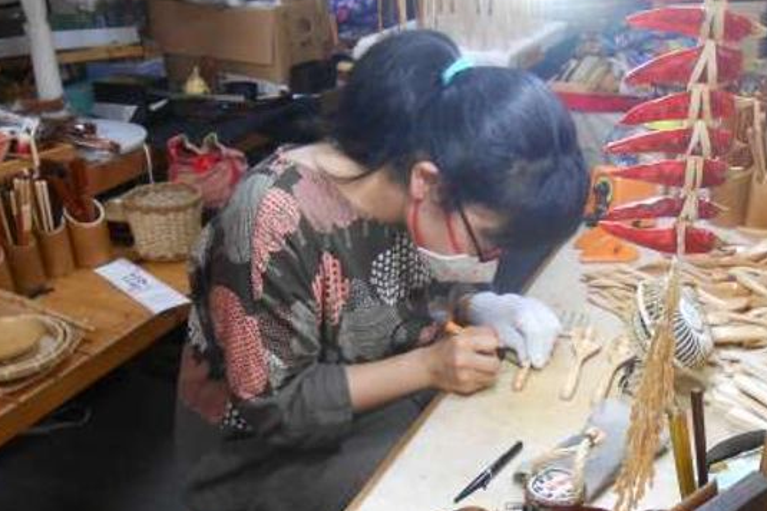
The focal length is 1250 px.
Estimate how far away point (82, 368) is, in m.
1.831
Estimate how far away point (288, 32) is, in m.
2.446
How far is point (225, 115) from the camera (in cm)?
236.4
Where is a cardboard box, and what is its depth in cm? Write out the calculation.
Position in the image: (243, 36)
Edge pixels: (151, 35), (331, 36)
Size in pixels = √((331 - 151)² + (36 - 35)²) = 180 px
True size ≈ 35.9 cm
Distance from the camera = focal length × true size / size in pixels = 1250 × 35.9 / 180 = 249.3 cm
